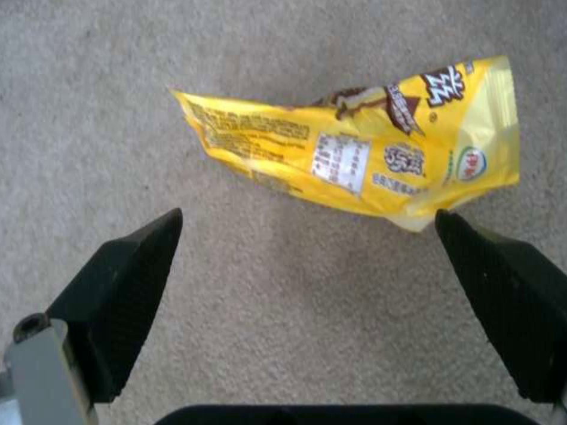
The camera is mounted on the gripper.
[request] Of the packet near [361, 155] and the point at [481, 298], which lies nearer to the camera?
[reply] The point at [481, 298] is closer.
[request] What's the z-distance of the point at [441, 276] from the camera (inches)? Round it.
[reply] I'd say 6 in.
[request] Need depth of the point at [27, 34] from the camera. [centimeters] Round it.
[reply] Depth: 33 cm.
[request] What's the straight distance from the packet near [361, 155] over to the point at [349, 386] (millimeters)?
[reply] Approximately 100 mm.
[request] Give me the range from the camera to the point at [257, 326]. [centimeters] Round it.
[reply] Close to 18 cm.
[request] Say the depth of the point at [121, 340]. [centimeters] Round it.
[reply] I'd say 8 cm.
